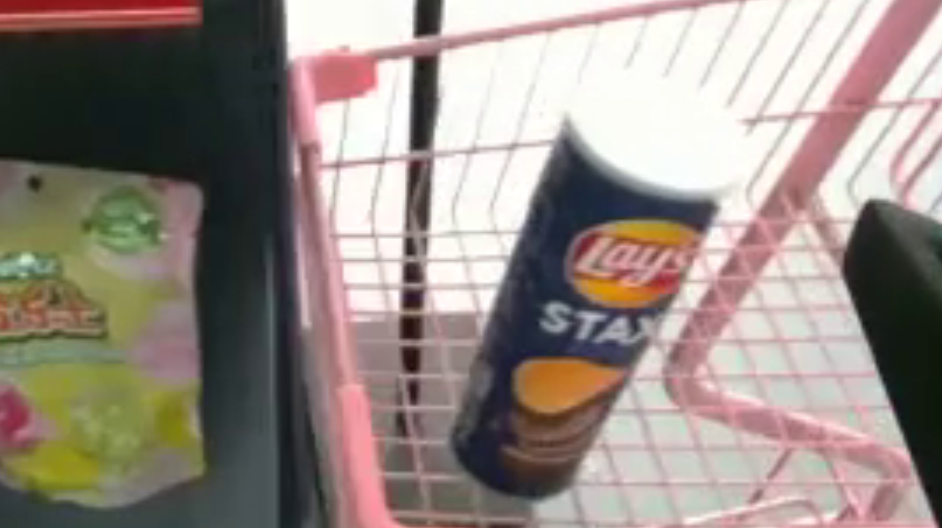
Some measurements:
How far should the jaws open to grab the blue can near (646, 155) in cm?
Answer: Edge to edge, the blue can near (646, 155) spans 6.6 cm.
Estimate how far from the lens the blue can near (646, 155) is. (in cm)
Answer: The scene depth at the blue can near (646, 155) is 42.4 cm.
